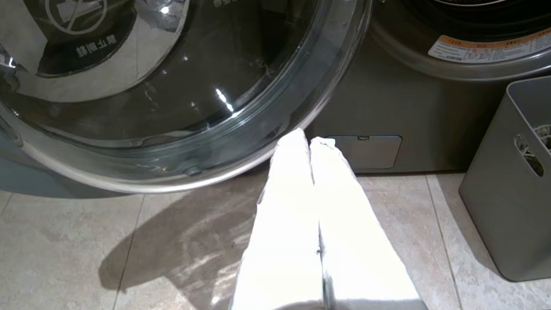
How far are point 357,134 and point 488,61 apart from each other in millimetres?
265

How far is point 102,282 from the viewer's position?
0.748m

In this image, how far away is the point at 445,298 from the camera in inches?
27.81

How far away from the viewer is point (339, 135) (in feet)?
2.553

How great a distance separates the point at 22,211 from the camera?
0.865 meters

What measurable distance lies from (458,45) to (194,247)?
0.638m

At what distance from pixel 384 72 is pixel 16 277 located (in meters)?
0.830

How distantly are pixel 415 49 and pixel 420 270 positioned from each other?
1.394 ft

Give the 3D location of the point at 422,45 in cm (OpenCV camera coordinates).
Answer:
(25.2, -18.7, 65.1)

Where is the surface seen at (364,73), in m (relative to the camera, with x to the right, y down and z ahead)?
(0.153, -0.141, 0.657)

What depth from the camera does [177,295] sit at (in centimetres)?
72.5

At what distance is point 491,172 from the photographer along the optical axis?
698mm

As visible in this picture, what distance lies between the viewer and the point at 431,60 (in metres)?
0.661

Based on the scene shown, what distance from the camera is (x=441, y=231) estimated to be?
2.611 feet

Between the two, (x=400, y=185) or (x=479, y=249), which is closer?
(x=479, y=249)

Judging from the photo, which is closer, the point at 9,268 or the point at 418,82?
the point at 418,82

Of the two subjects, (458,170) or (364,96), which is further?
(458,170)

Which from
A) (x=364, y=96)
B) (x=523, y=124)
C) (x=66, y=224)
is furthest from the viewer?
(x=66, y=224)

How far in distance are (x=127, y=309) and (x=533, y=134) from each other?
764mm

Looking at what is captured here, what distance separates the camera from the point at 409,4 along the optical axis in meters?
0.603

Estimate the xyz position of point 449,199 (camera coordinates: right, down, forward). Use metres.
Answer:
(0.391, 0.100, 0.845)

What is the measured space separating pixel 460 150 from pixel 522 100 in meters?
0.170

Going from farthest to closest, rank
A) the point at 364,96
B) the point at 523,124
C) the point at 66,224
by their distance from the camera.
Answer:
the point at 66,224 → the point at 364,96 → the point at 523,124
